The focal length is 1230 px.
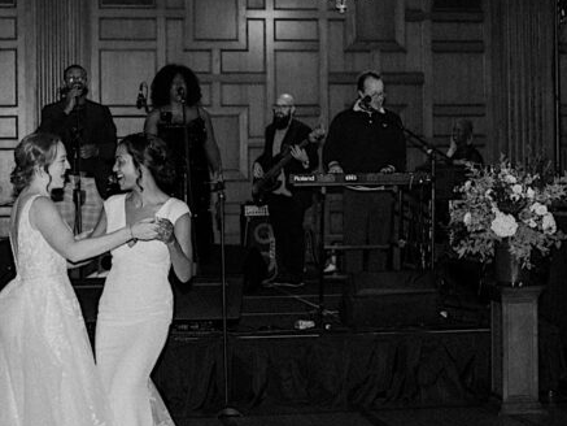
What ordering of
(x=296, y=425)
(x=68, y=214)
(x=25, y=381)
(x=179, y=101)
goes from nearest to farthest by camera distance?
(x=25, y=381) < (x=296, y=425) < (x=179, y=101) < (x=68, y=214)

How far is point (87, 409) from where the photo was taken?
4655 millimetres

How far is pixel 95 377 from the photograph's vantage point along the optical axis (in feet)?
15.6

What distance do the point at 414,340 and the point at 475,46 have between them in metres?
5.80

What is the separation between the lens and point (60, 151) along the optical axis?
468cm

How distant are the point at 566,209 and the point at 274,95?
5056mm

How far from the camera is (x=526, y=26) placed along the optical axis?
40.7ft

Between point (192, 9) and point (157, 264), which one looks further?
point (192, 9)

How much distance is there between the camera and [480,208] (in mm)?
7041

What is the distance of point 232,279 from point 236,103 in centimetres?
493

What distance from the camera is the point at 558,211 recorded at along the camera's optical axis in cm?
744

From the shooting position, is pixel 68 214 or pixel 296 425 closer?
pixel 296 425

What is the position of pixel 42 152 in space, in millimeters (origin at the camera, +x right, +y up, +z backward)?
(-914, 228, -4626)

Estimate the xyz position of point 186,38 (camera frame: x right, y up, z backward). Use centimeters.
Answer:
(-94, 168, -1177)

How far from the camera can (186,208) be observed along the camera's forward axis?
197 inches

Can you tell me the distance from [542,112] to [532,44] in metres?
0.68

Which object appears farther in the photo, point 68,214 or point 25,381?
point 68,214

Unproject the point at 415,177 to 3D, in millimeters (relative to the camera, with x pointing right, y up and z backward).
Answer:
(803, 218, -7533)

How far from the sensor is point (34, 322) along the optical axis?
15.2ft

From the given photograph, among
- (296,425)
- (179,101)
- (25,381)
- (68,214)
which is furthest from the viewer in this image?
(68,214)

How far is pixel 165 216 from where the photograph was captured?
4.92m

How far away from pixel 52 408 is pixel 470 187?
3.34m

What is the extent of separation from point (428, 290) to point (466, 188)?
704 millimetres
